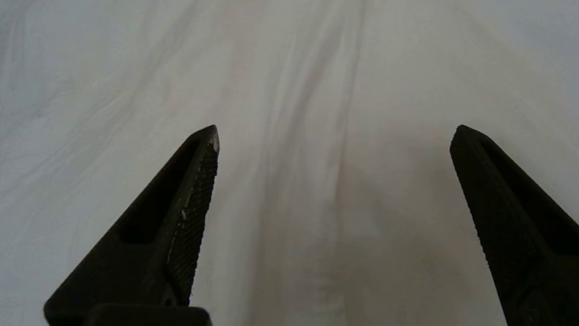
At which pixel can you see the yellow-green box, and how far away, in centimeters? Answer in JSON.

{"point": null, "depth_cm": null}

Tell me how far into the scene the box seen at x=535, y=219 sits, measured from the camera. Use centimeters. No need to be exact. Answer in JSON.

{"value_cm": null}

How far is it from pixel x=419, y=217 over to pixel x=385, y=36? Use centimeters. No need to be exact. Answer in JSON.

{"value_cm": 10}

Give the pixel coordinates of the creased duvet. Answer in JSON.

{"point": [303, 46]}

